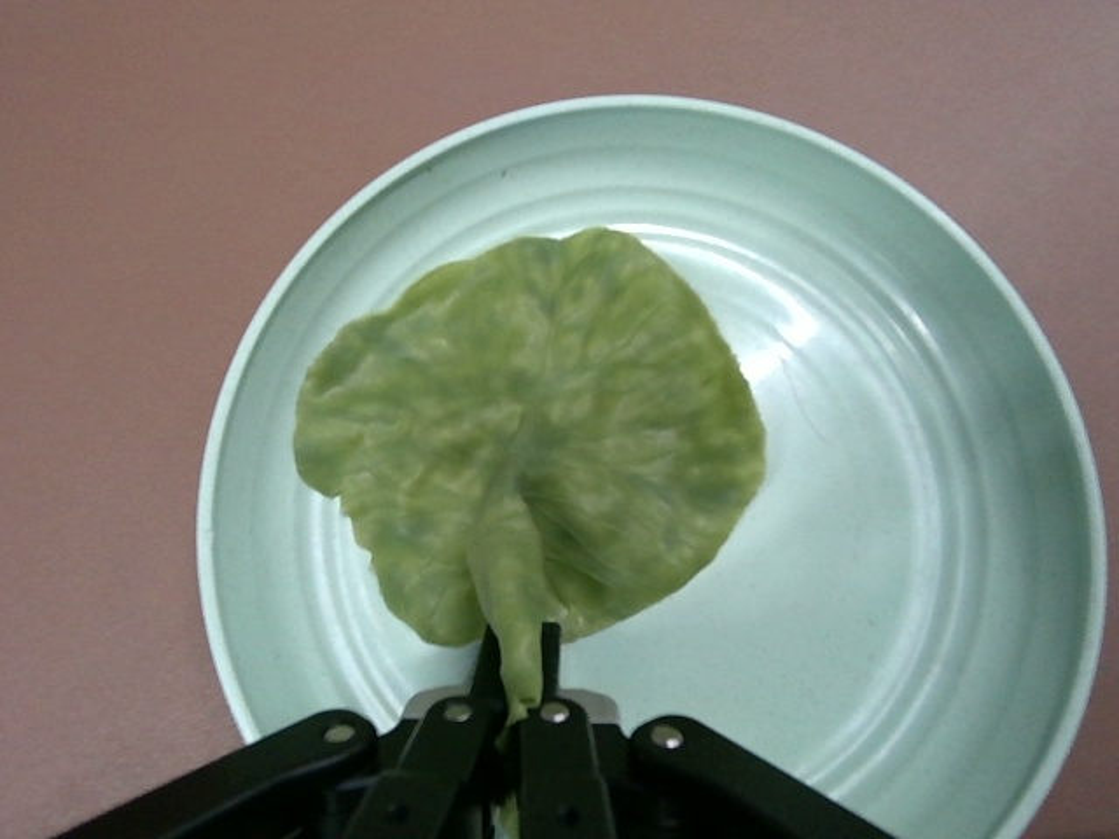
[request] To get to the mint green plate located at (x=892, y=628) in this view, which way must the crinkled green lettuce slide, left or right?
[reply] right
[request] Looking at this image, is the crinkled green lettuce too wide for a gripper whose fingers open to 3 in?
[reply] yes
[request] Is the crinkled green lettuce down or up from the mint green plate located at (x=892, y=628) as it appears in the image?
[reply] up
